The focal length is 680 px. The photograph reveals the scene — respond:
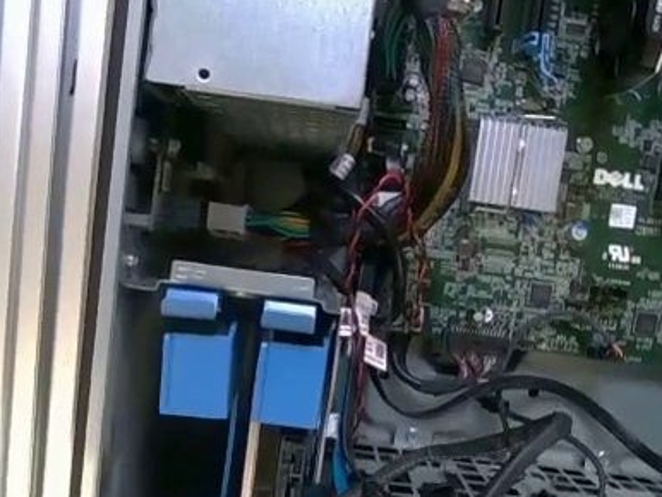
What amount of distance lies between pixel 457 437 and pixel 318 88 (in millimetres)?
231

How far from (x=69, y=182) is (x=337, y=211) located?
0.152 m

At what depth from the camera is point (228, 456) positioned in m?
0.240

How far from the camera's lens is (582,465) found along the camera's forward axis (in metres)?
0.360

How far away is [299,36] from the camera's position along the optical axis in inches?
7.77

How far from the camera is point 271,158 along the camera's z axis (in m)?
0.331

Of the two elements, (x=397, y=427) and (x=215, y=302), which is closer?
(x=215, y=302)

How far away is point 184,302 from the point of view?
20.2cm

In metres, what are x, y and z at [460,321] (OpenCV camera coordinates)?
(0.066, 0.038, 0.347)

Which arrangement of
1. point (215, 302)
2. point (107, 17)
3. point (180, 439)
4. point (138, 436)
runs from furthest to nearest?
point (107, 17) → point (180, 439) → point (138, 436) → point (215, 302)

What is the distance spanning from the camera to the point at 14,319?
1.157ft

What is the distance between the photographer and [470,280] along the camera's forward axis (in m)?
0.347

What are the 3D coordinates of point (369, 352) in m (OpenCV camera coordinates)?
(0.017, 0.046, 0.297)

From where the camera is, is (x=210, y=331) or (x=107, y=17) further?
(x=107, y=17)

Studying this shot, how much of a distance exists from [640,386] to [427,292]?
0.430ft

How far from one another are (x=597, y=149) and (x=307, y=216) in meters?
0.159

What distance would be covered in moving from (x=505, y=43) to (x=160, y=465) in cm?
26.3

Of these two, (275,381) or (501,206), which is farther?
(501,206)

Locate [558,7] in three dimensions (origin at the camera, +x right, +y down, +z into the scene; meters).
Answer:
(0.111, -0.118, 0.343)

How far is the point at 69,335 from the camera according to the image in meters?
0.355

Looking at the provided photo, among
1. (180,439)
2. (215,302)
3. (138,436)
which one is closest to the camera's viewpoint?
(215,302)

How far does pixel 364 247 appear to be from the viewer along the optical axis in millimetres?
297

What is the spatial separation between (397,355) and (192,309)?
0.549 feet
